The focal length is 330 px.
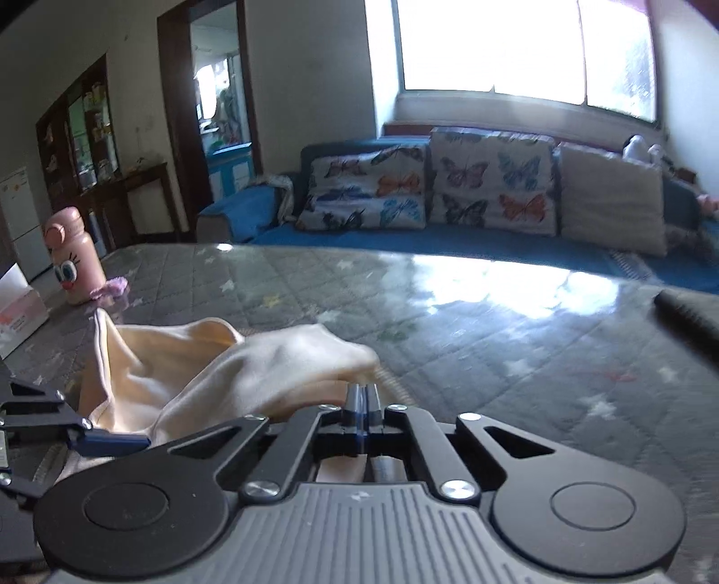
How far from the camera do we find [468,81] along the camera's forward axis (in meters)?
1.90

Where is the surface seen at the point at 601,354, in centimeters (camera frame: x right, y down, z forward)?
(22.1, 4.0, 24.6)

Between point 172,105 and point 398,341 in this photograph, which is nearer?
point 398,341

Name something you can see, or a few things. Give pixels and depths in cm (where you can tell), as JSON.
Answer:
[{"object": "pink scrunchie", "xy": [110, 288], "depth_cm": 41.6}, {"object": "pink cartoon bottle", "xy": [74, 256]}, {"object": "tissue box", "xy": [18, 310]}]

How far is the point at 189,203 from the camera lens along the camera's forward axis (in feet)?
7.73

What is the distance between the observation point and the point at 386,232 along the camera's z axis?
1428 millimetres

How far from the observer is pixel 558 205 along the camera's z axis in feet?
4.30

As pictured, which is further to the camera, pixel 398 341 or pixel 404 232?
pixel 404 232

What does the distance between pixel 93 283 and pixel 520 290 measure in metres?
0.63

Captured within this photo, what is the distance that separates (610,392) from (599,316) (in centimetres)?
11.3

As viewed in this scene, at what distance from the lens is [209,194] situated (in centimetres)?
250.6

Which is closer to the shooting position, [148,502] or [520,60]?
[148,502]

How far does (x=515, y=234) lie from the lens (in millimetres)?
1346

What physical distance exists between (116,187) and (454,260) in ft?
8.46

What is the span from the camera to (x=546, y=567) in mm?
33

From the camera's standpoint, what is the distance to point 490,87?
6.109ft

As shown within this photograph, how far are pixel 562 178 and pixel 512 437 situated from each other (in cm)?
162.9

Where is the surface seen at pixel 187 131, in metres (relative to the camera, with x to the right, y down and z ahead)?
(-1.364, -1.416, 2.099)
